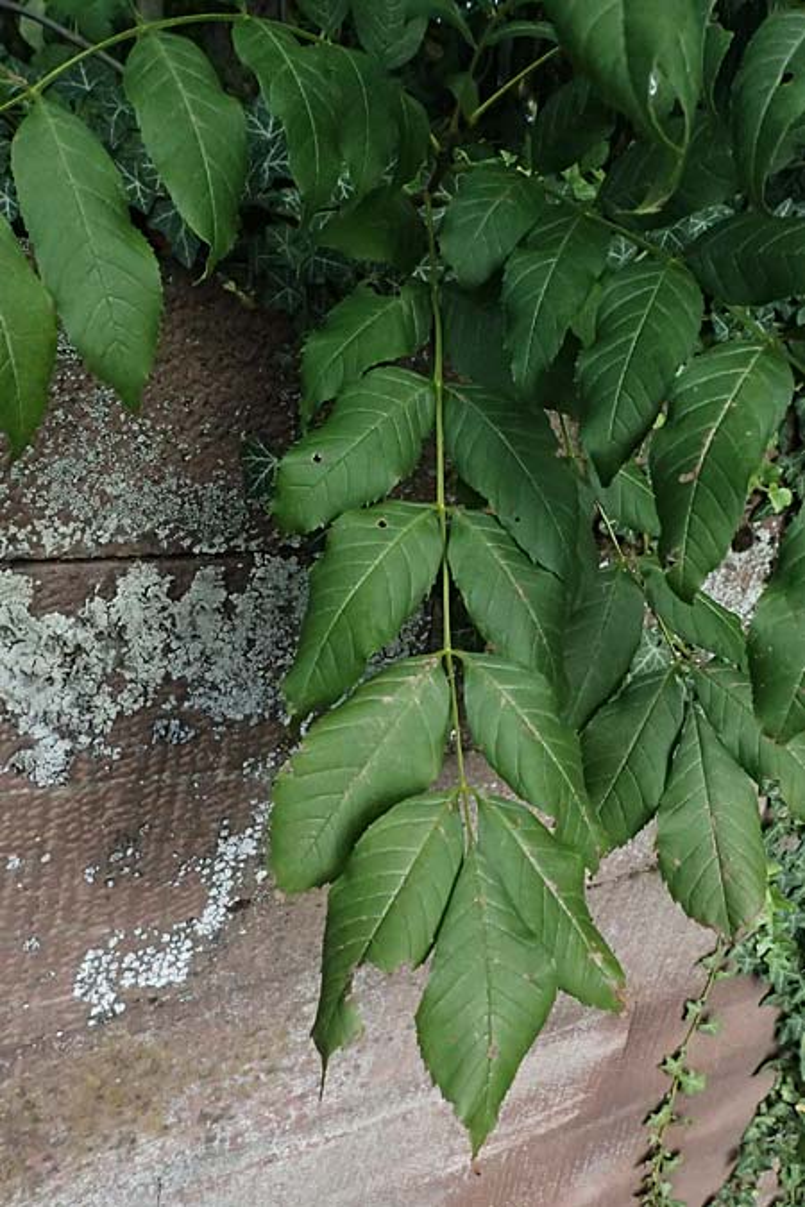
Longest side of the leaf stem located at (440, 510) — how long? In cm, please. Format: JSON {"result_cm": 21.6}
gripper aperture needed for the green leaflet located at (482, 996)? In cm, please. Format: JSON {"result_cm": 3.9}
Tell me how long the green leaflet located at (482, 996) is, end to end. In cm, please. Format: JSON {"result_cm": 9.0}
